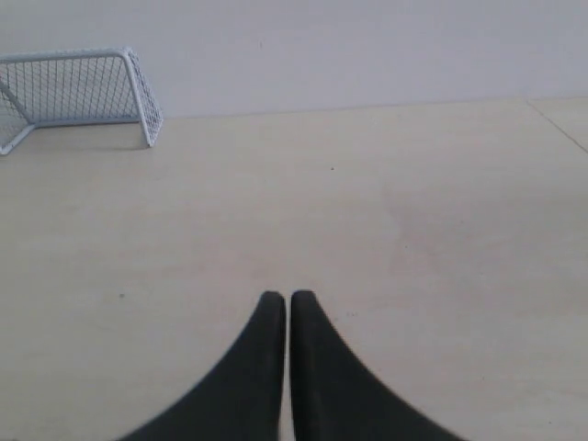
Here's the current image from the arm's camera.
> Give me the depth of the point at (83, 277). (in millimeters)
Roughly 400 mm from the viewpoint.
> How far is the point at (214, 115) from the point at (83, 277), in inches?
About 13.5 in.
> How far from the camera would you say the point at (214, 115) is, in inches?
It's 26.6 in away.
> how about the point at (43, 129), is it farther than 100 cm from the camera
no
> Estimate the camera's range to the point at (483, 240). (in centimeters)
41.6 cm from the camera.
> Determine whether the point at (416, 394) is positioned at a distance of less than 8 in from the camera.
no
